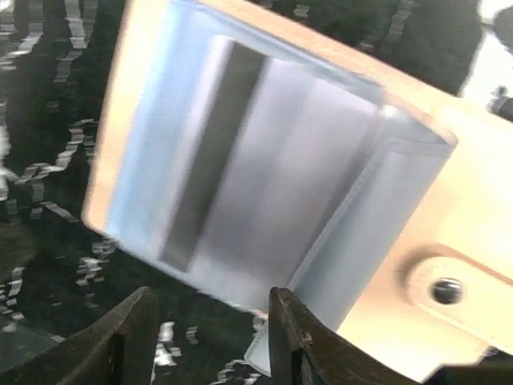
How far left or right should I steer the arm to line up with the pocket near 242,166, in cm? 1.1 centimeters to the right
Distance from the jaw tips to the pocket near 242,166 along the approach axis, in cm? 4.3 centimeters
